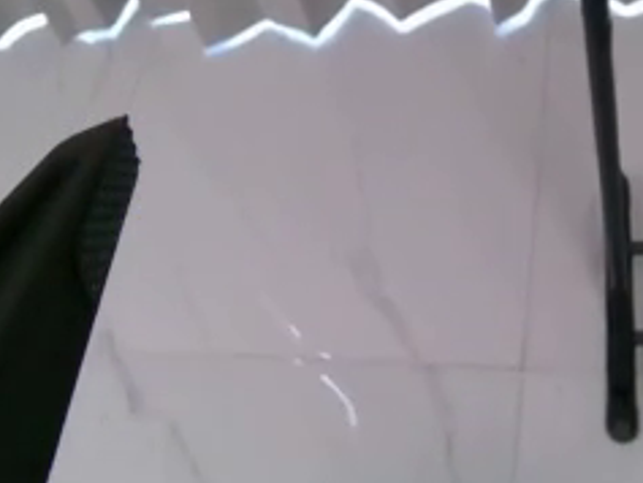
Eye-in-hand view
1. 0.8 metres: is the spot at (335, 332) farther than that from the camera?
Yes
2. Tell me the distance from the viewpoint to the spot at (522, 313). [m] Just the number.
1.23
3. Which of the spot at (31, 272) and the spot at (351, 468) is the camera farther from?
spot at (351, 468)
4. What depth does the camera see the spot at (259, 204) at (m)? Just the number.
1.45
5. Find the distance between the spot at (193, 470) and the camera. [m] Just the number.
1.26
6. depth of the spot at (215, 413)
[m] Just the number.
1.29
7. Taking depth into account, what's the distance between the spot at (215, 413) and the spot at (31, 272) (m)? Just the number.
1.14
